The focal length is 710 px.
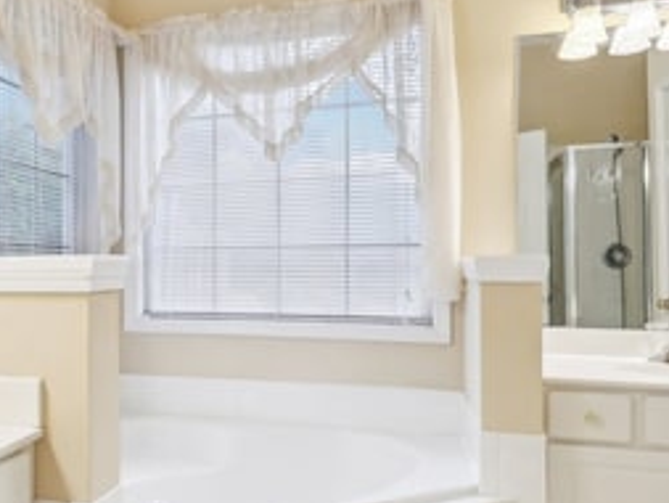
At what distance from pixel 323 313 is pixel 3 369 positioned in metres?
1.66

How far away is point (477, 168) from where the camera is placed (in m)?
2.89

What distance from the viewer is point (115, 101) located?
283 centimetres

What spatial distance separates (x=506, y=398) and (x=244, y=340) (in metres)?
1.08

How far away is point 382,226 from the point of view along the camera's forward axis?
9.57ft

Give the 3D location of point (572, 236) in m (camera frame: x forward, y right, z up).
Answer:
(2.89, 0.80, 0.04)

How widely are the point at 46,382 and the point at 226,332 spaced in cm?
154

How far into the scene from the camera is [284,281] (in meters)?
2.93

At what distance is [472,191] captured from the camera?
2.89m

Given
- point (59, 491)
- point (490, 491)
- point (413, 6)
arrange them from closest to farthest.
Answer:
point (59, 491)
point (490, 491)
point (413, 6)

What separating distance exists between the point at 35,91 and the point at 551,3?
1.88 m

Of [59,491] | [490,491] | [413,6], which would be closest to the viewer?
[59,491]

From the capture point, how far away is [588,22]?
2796 millimetres

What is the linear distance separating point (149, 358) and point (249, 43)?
136cm

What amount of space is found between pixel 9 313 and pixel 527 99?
6.96ft

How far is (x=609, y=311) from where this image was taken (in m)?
2.89

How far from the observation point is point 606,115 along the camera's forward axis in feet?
9.56

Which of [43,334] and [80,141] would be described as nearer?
[43,334]

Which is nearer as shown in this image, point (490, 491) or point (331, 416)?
point (490, 491)

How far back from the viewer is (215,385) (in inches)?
114

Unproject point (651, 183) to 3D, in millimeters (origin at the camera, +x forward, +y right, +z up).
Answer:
(2889, 1043, 226)

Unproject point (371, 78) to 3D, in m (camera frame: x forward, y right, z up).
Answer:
(2.85, 0.11, 0.65)
